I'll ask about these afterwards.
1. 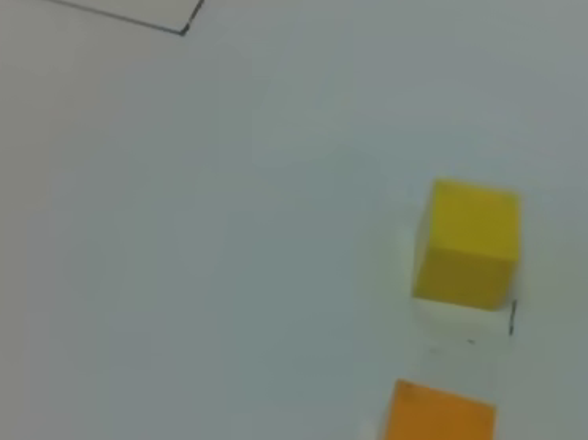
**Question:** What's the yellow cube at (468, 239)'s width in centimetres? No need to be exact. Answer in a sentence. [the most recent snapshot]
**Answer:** The width across the yellow cube at (468, 239) works out to 4 cm.

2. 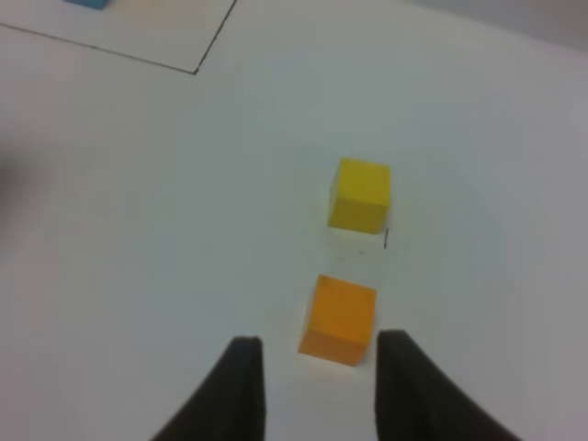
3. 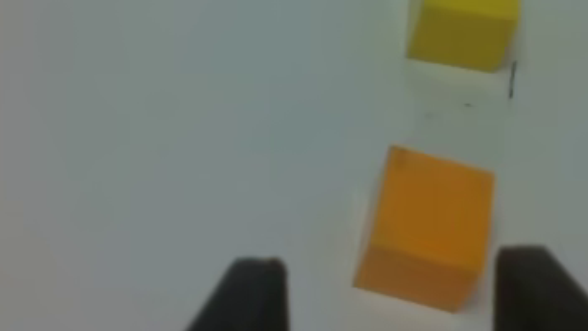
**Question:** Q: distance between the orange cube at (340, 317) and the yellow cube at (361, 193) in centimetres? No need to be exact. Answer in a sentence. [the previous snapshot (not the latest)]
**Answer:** Between the orange cube at (340, 317) and the yellow cube at (361, 193), the distance is 11 cm.

